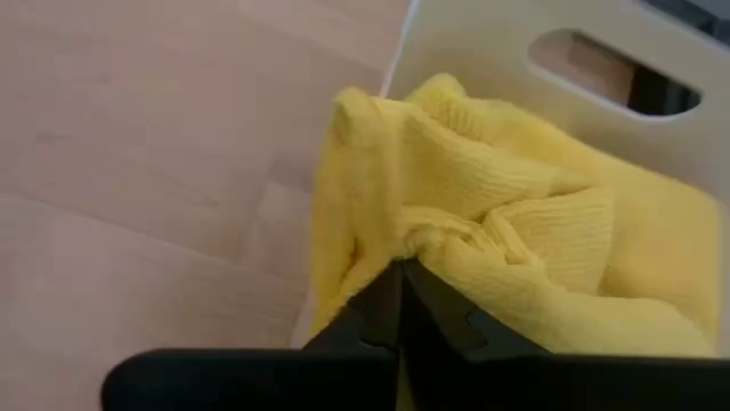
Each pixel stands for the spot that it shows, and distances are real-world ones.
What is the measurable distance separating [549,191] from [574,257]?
0.021 metres

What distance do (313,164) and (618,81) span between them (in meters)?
0.164

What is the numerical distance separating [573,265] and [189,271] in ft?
0.424

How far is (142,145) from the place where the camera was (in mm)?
136

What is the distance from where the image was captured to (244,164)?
14.4 cm

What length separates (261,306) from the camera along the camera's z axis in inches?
5.50

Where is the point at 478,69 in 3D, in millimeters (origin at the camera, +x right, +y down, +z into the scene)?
(39, -48, 129)

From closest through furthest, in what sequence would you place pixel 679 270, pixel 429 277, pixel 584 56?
pixel 429 277, pixel 679 270, pixel 584 56

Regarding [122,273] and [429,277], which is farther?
[122,273]

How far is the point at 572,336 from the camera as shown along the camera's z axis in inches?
3.68

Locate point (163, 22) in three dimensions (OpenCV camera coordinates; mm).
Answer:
(-79, -72, 143)

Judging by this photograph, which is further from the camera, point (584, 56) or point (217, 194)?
point (584, 56)

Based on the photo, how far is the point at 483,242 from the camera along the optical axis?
0.344 feet

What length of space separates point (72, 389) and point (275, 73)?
134 millimetres

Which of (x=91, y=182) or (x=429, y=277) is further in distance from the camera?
(x=91, y=182)

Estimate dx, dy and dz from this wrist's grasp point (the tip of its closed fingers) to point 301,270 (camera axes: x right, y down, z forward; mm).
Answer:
(-36, 6, 35)

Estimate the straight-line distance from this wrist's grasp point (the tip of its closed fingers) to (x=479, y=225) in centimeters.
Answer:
2.6

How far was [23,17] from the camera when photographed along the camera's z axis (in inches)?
5.21

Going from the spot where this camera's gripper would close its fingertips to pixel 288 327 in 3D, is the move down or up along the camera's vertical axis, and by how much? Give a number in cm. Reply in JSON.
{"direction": "down", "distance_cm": 2.7}

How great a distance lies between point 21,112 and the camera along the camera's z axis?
128 millimetres

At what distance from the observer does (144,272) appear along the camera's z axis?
13.2 cm

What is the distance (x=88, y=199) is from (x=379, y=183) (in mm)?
106

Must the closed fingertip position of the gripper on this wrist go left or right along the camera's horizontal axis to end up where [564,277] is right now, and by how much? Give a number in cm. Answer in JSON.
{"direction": "right", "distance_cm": 4.9}

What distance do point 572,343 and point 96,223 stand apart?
0.508 ft

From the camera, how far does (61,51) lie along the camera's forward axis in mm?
134

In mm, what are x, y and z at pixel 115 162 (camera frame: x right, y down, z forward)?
(-91, -16, 134)

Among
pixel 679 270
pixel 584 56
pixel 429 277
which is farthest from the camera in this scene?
pixel 584 56
